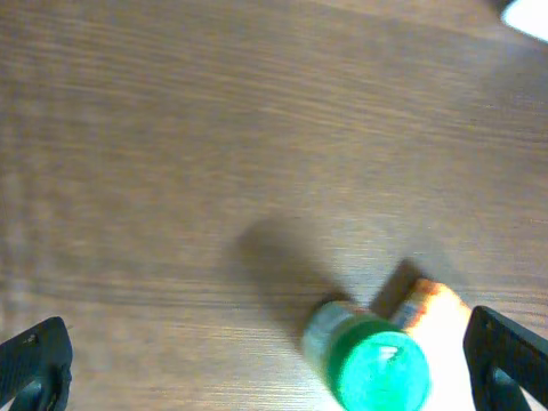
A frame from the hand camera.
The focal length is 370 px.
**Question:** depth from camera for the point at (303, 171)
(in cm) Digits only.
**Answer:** 31.8

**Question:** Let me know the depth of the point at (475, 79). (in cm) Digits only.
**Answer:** 35.6

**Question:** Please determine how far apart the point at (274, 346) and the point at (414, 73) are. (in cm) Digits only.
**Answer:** 27.3

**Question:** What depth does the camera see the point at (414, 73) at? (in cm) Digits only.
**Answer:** 34.2

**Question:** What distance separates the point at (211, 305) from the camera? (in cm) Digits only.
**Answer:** 30.0

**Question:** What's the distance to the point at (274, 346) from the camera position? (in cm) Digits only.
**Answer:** 31.1

